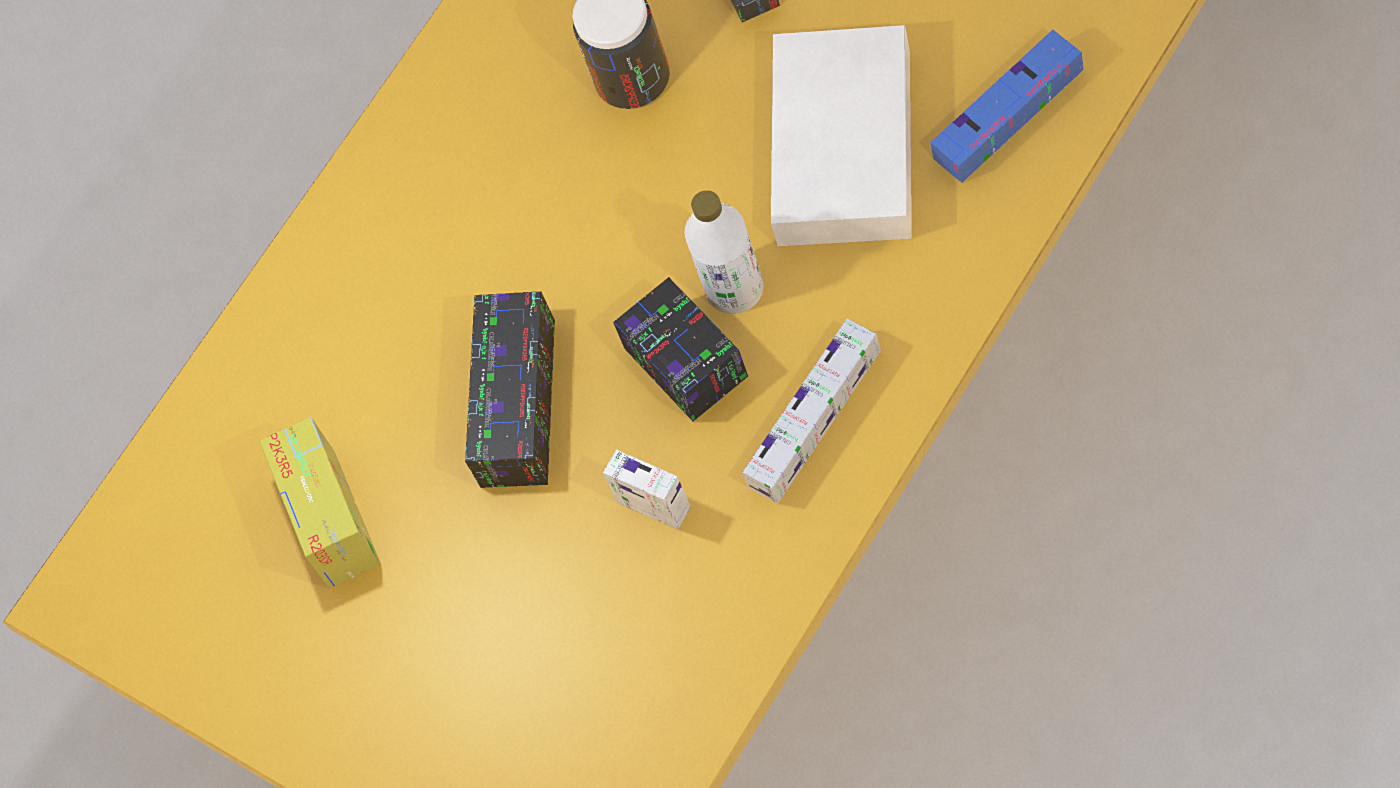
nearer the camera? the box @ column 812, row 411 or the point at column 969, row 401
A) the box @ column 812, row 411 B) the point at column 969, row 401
A)
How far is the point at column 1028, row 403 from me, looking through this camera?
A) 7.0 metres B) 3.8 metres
B)
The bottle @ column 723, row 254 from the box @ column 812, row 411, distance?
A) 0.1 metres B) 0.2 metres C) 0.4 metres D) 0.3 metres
B)
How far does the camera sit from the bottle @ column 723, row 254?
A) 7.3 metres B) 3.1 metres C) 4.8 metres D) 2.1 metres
B)
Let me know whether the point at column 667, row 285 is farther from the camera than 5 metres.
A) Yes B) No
B)
